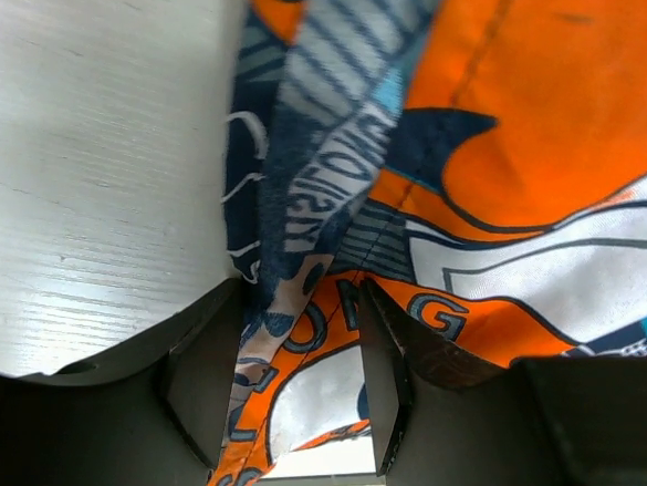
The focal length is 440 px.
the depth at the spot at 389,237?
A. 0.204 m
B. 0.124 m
B. 0.124 m

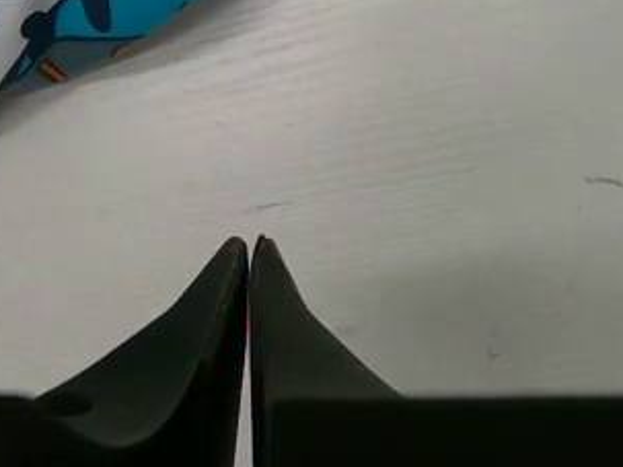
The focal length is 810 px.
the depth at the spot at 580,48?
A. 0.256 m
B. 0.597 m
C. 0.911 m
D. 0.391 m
A. 0.256 m

